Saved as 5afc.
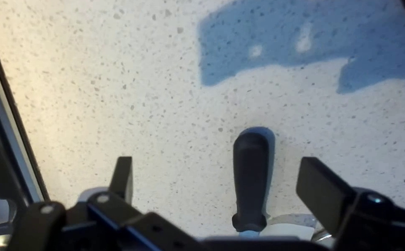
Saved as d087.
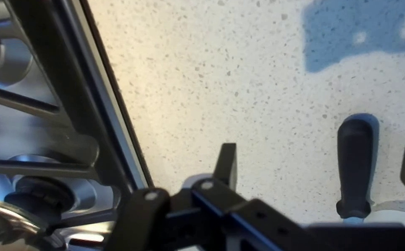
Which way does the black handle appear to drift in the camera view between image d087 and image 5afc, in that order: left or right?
left
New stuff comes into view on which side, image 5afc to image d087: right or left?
left
